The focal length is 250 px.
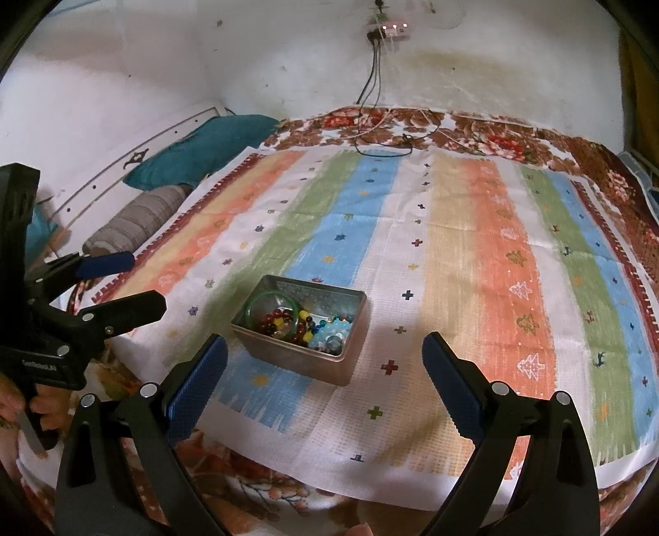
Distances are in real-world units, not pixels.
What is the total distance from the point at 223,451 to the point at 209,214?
0.597 meters

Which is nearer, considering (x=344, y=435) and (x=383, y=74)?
(x=344, y=435)

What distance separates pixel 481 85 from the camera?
0.662 metres

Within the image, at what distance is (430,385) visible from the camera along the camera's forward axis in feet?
0.800

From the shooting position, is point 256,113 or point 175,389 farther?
point 256,113

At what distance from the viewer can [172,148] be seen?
843 mm

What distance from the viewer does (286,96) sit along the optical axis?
1010mm

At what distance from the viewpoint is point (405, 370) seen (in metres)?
0.265

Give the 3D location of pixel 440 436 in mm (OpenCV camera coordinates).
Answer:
(112, 168, 197)

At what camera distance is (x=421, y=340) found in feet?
0.951

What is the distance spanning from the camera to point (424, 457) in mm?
183

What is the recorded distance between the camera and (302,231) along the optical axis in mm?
502

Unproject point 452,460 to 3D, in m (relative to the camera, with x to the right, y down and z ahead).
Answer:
(0.121, 0.187, 0.173)

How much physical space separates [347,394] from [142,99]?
1.358 metres

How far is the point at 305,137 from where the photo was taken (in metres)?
0.932

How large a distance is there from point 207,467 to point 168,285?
14.34 inches

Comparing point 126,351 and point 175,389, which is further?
point 126,351

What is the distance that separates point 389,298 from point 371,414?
0.546 ft

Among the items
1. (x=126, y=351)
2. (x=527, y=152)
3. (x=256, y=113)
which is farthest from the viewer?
(x=256, y=113)

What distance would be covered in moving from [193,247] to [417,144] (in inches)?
29.44

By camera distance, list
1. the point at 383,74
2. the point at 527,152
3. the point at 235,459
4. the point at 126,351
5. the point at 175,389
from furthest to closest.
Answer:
the point at 383,74 → the point at 527,152 → the point at 126,351 → the point at 235,459 → the point at 175,389

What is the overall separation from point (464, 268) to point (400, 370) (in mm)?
201

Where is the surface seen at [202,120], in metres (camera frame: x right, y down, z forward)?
(-0.664, -0.783, 1.048)
